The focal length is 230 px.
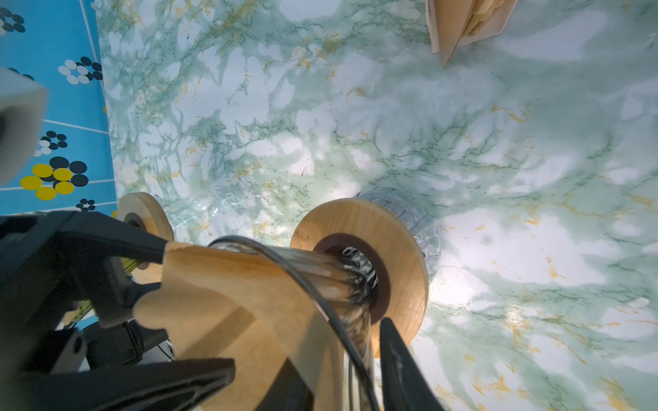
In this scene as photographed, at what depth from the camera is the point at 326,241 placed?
154mm

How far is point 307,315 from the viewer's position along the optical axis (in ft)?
0.247

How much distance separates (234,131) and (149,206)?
0.147m

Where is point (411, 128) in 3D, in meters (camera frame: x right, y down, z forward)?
(0.061, -0.065, 0.222)

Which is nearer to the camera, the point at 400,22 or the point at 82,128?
the point at 400,22

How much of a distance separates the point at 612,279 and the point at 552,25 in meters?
0.184

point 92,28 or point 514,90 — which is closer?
point 514,90

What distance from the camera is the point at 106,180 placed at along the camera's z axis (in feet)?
1.937

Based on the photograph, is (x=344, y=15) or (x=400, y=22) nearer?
(x=400, y=22)

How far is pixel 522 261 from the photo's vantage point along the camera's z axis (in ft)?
0.642

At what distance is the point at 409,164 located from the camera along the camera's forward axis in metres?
0.228

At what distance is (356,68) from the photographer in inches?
9.42

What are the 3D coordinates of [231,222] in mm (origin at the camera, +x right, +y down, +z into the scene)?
(-186, 34, 364)

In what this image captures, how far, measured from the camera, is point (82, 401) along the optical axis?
2.87 inches

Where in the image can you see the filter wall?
(231, 302)

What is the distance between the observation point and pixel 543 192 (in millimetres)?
183

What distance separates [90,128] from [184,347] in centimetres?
74.0

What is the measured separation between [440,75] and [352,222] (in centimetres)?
15.5
